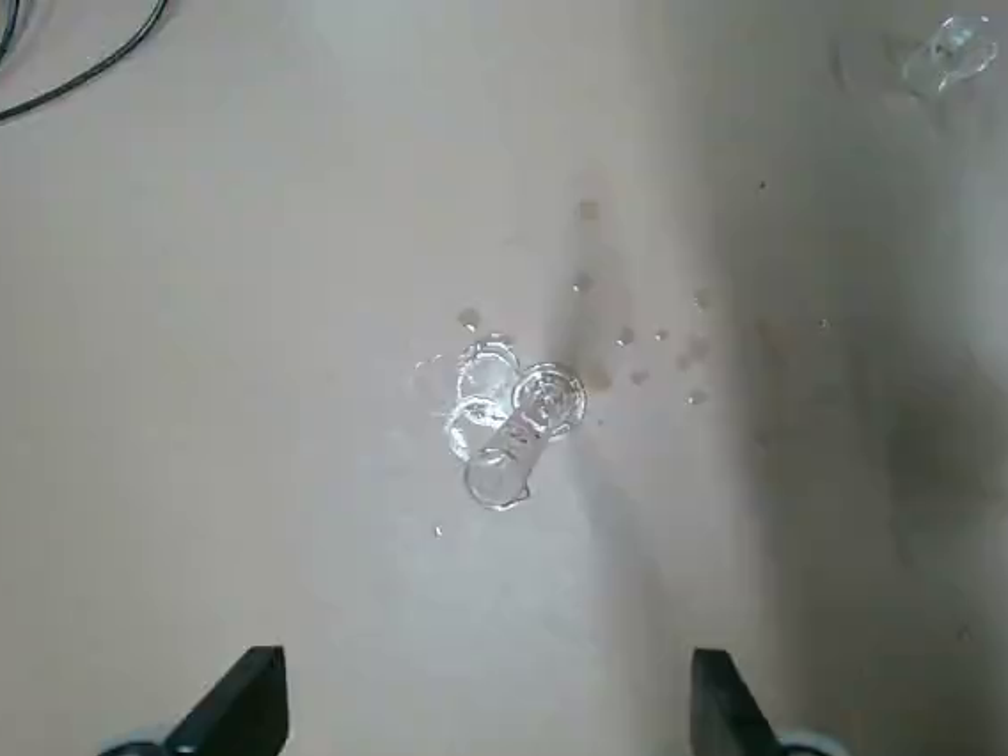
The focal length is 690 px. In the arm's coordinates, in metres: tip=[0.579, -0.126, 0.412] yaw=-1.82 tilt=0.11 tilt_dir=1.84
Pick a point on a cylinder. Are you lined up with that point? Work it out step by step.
Cylinder: at (508, 430)
Spot straight below the gripper: (577, 406)
Offset right in the image ≈ -0.057 m
Offset up in the image ≈ -0.021 m
Image right, in the arm's axes = (cos(yaw), sin(yaw)) = (cos(-1.82), sin(-1.82)) = (-0.247, -0.969)
Image up, in the arm's axes = (-sin(yaw), cos(yaw)) = (0.969, -0.247)
Move = offset right × image right + offset up × image up = -0.057 × (-0.247, -0.969) + (-0.021) × (0.969, -0.247) = (-0.006, 0.060) m
Goal = tip + move = (0.579, -0.126) + (-0.006, 0.060) = (0.573, -0.066) m
Length of the move = √((-0.006)² + 0.060²) = 0.060 m
Lined up (within 0.02 m)? 0.060 ≥ 0.02, so no
